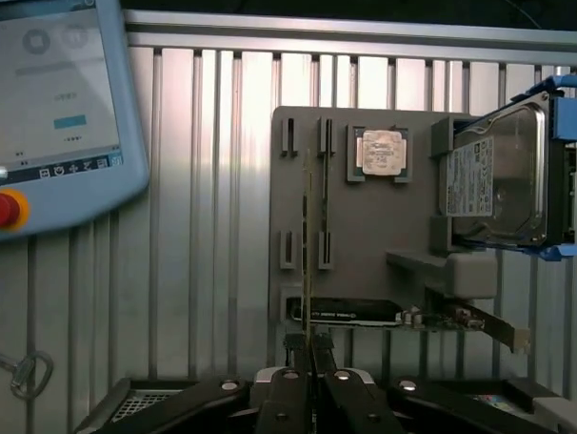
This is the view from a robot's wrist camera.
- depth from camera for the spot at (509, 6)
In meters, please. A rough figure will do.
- 1.28 meters from the camera.
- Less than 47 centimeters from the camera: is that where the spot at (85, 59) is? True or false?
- True.
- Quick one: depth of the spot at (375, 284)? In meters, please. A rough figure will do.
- Its depth is about 0.38 meters.
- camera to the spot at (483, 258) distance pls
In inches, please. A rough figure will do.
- Roughly 10 inches from the viewpoint.
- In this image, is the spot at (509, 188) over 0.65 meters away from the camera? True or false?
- False.
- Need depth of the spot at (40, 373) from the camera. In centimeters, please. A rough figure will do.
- I'd say 36 centimeters.
